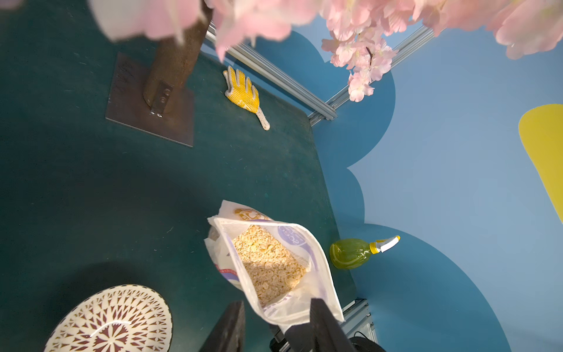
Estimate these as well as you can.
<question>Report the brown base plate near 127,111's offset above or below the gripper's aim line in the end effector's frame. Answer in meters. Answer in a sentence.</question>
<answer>For the arm to point straight at the brown base plate near 127,111, its up/down shift in gripper coordinates is 0.048 meters up.</answer>
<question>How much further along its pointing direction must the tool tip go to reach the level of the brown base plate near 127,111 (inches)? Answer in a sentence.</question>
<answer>Depth-wise, along the approach, the brown base plate near 127,111 lies in front of the fingers by 11.6 inches.</answer>
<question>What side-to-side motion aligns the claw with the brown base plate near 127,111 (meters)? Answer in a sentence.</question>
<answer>The left/right displacement of the brown base plate near 127,111 relative to the tool tip is 0.256 meters to the left.</answer>
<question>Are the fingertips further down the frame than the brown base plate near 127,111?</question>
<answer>Yes.</answer>
